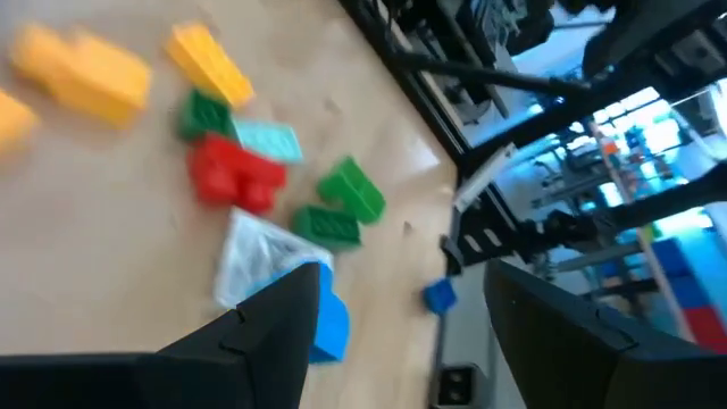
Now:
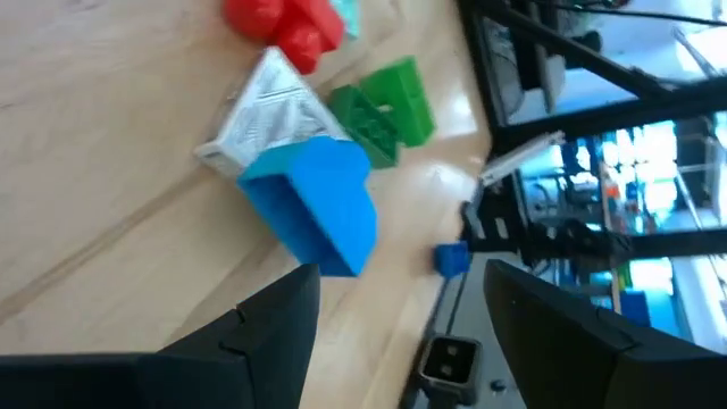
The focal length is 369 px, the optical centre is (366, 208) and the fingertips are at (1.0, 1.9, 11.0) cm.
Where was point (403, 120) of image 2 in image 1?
[356, 207]
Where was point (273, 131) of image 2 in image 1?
[254, 269]
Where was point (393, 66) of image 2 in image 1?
[336, 168]
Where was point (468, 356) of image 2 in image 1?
[468, 380]
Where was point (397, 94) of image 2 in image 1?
[344, 191]
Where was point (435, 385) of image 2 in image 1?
out of view
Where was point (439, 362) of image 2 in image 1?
[447, 391]
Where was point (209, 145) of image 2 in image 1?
[212, 302]
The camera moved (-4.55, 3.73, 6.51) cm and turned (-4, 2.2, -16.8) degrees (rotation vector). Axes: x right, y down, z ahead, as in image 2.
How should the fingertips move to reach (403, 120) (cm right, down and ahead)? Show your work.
Same point in image 1: (356, 207)
Lens distortion: small
Without the rotation = (356, 207) rotated by (4, -2.2, 16.8) degrees = (346, 177)
Disparity in x = 346 - 403 = -57 px
Pixels from centre = 346 - 366 = -20 px
Depth = (focal length × move right - pixels from centre × move ahead) / disparity = (369 × (-4.55) - (-20) × 6.51) / (-57) = (-1678.95 - (-130.2)) / (-57) = -1548.75 / (-57) = 27.2 cm
Right of the camera = (x - centre x) × depth / focal length = (403 - 366) × 27.2 / 369 = 2.7 cm
Down from the camera = (y - centre y) × depth / focal length = (120 - 208) × 27.2 / 369 = -6.5 cm
Offset = (right, down, depth) - fingertips = (2.7, -6.5, 27.2) - (1.0, 1.9, 11.0) = (1.7, -8.4, 16.2) cm
Between the fingers? no
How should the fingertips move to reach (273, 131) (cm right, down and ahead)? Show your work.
Same point in image 1: (254, 269)
Lens distortion: small
Without the rotation = (254, 269) rotated by (4, -2.2, 16.8) degrees = (230, 207)
Disparity in y = 207 - 131 = 76 px
Pixels from centre = 207 - 208 = -1 px
Depth = (focal length × move down - pixels from centre × move ahead) / disparity = (369 × 3.73 - (-1) × 6.51) / 76 = (1376.37 - (-6.51)) / 76 = 1382.88 / 76 = 18.2 cm
Right of the camera = (x - centre x) × depth / focal length = (273 - 366) × 18.2 / 369 = -4.6 cm
Down from the camera = (y - centre y) × depth / focal length = (131 - 208) × 18.2 / 369 = -3.8 cm
Offset = (right, down, depth) - fingertips = (-4.6, -3.8, 18.2) - (1.0, 1.9, 11.0) = (-5.6, -5.7, 7.2) cm
Between the fingers? no
